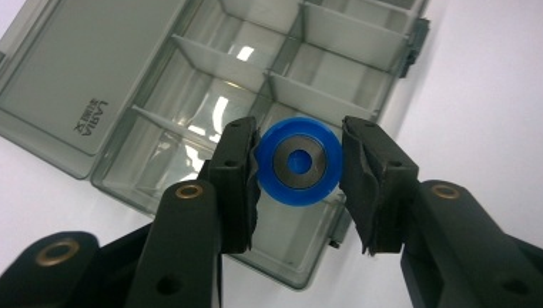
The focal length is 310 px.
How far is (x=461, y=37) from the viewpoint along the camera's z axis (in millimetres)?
210

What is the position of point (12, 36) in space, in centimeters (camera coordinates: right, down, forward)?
(-19.7, -8.9, 23.9)

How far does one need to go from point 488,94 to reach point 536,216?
0.081m

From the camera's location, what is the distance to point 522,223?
0.595 feet

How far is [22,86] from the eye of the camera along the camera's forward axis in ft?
0.758

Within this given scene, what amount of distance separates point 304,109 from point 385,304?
13.0cm

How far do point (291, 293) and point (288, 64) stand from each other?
14.8cm

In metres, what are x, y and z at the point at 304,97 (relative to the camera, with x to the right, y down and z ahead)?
(0.020, -0.034, 0.184)

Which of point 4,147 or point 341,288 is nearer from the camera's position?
point 341,288

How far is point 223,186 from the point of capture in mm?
76

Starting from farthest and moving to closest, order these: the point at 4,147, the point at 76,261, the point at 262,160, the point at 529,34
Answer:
the point at 4,147 > the point at 529,34 > the point at 262,160 > the point at 76,261

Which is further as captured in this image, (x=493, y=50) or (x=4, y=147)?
(x=4, y=147)

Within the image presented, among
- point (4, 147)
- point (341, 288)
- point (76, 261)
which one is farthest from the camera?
point (4, 147)

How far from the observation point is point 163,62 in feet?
0.618

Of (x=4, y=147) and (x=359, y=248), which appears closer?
(x=359, y=248)

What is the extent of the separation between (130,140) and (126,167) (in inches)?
0.83

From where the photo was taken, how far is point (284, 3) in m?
0.190

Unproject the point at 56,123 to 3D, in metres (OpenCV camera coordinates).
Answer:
(-0.148, -0.021, 0.215)

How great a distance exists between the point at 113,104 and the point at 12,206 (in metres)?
0.102

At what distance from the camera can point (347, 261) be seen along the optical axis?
188mm

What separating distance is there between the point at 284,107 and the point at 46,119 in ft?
0.546

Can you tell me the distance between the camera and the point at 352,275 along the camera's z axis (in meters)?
0.186

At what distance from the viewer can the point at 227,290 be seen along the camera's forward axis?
0.628ft
